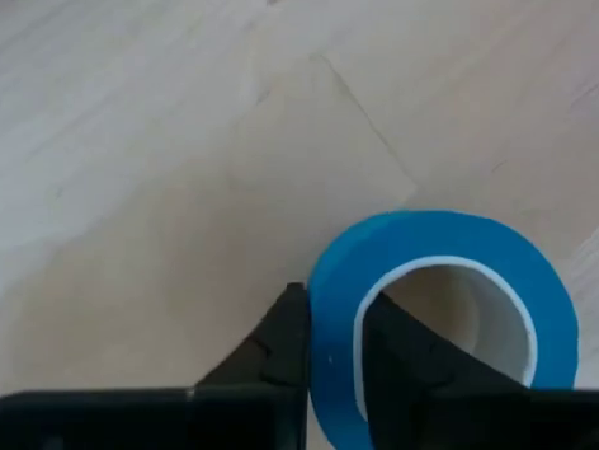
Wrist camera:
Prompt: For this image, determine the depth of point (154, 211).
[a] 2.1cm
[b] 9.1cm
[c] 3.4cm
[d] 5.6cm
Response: b

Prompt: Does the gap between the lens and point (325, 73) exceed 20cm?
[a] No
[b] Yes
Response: a

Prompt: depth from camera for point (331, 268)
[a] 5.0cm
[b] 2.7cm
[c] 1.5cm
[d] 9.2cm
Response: d

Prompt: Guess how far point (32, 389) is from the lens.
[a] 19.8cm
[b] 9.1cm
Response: b

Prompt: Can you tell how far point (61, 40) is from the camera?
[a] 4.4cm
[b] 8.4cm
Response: b

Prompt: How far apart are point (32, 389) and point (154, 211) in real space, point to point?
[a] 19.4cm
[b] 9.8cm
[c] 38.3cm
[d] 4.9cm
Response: d

